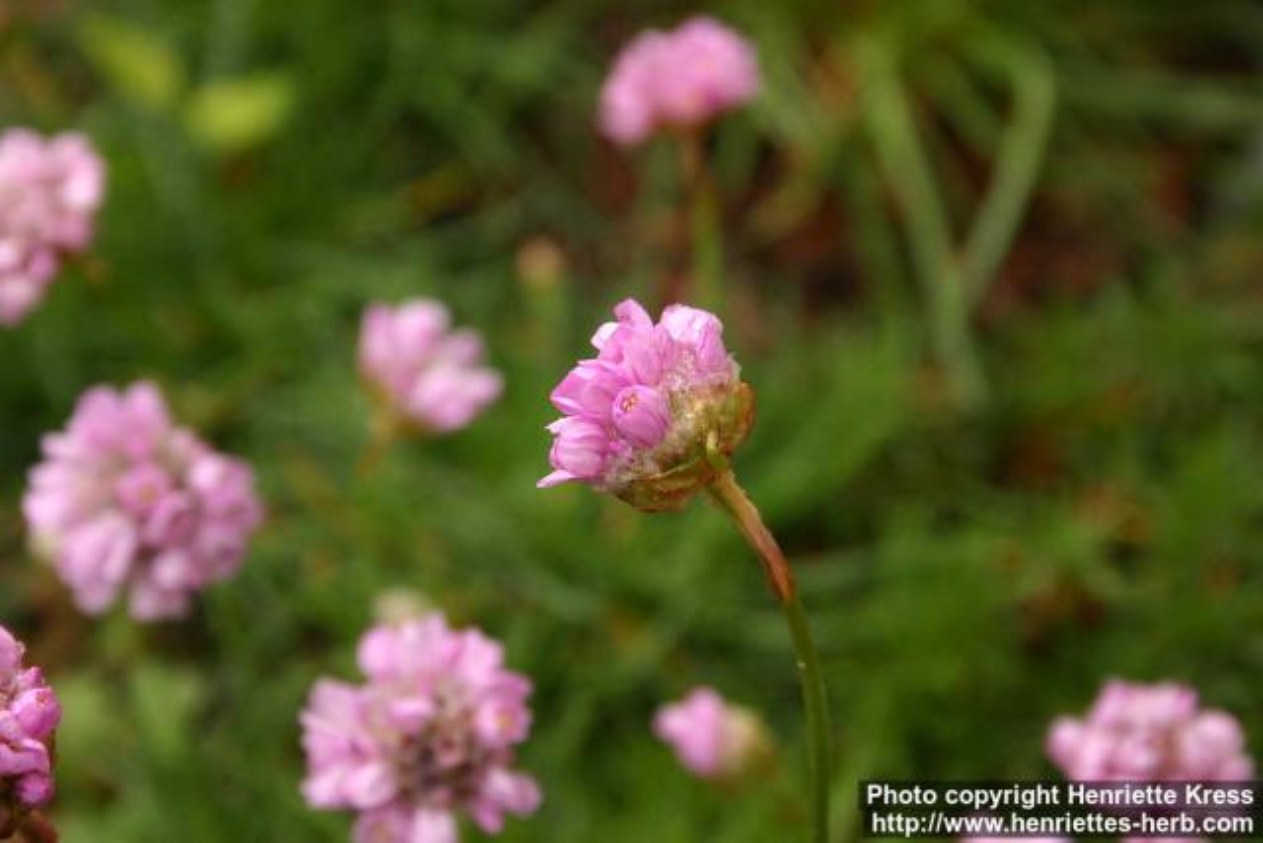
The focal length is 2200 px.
Please report the distance between the lens and the central pink flower near (650, 407). Give it in cm.
Answer:
16.1 cm
How much greater is the camera distance to the point at (316, 457) than to the pink flower head near (139, 506) in cm?
Answer:
10.0 cm
What's the distance between the brown stem sheath near (754, 534) and the point at (468, 709) in cm?
Answer:
4.2 cm
depth from camera for the point at (468, 709)
Give it in cm.
Answer:
19.3 cm
